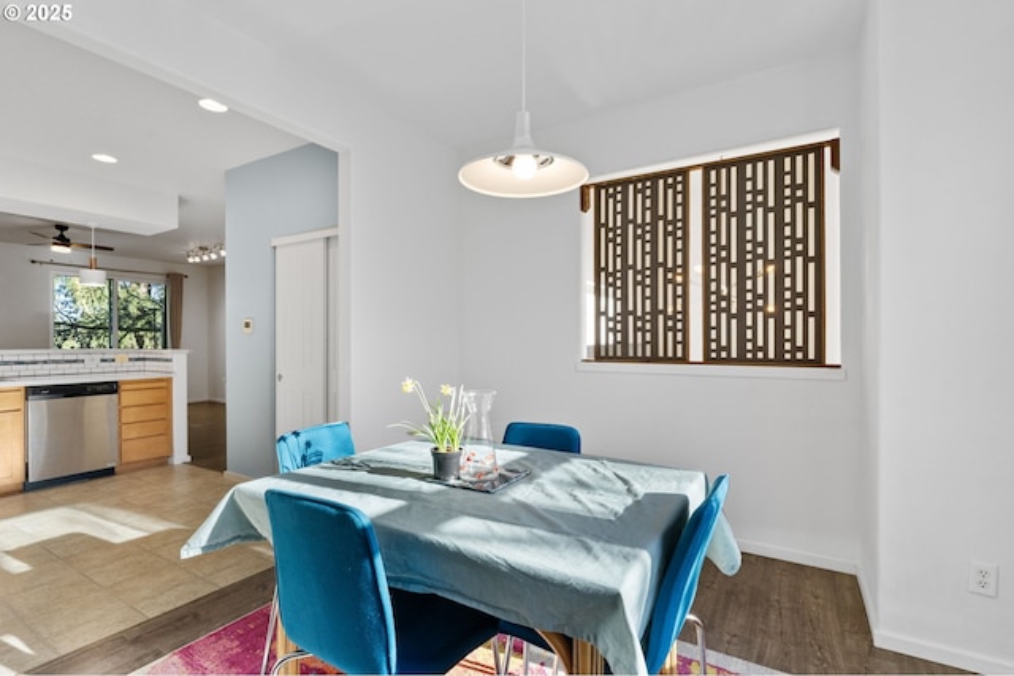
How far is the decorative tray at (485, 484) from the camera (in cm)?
181.2
